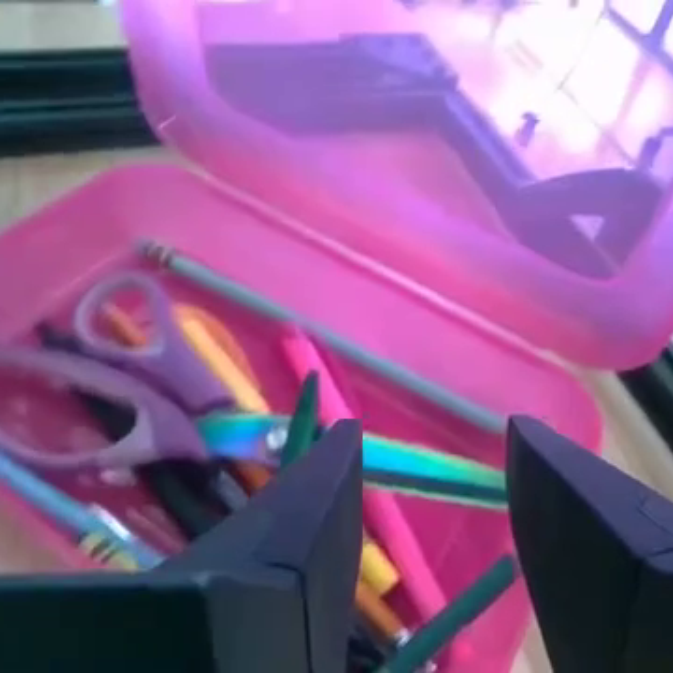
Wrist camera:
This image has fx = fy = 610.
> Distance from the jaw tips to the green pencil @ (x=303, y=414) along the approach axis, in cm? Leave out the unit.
7.5
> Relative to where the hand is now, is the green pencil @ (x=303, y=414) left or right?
left
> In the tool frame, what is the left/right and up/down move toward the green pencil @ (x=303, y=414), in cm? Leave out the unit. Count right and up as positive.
-3.2, -3.3
